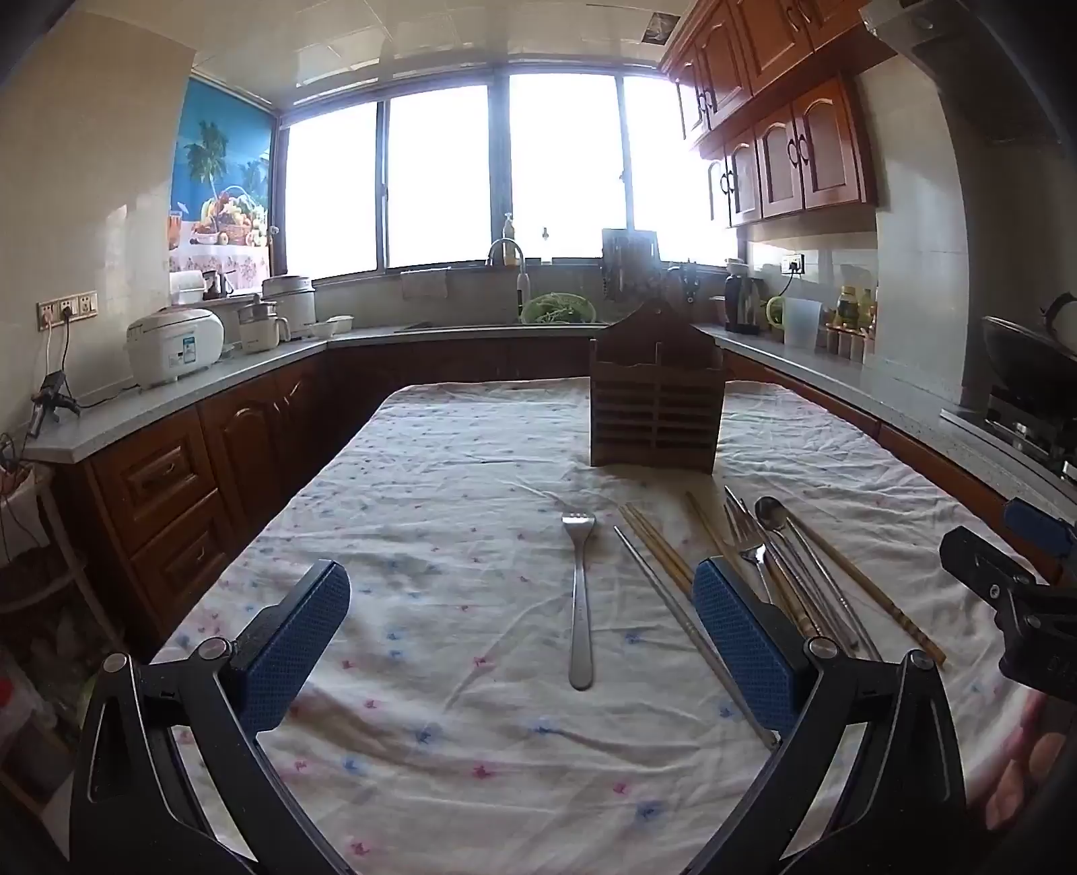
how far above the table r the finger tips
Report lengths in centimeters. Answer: The tips are 11.2 cm up.
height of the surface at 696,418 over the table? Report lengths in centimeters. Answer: It's 5.7 cm up.
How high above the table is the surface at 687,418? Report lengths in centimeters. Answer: Its height is 5.7 cm.
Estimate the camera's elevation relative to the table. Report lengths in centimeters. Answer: The camera is at 19.2 cm.
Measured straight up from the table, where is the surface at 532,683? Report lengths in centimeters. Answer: Its height is 0.0 cm.
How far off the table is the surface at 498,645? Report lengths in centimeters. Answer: Its height is 0.0 cm.
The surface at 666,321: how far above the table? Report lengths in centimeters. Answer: Its height is 15.2 cm.
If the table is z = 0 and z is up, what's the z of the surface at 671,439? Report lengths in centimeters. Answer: Its height is 3.2 cm.
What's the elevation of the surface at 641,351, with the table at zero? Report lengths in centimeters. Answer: Its height is 11.7 cm.
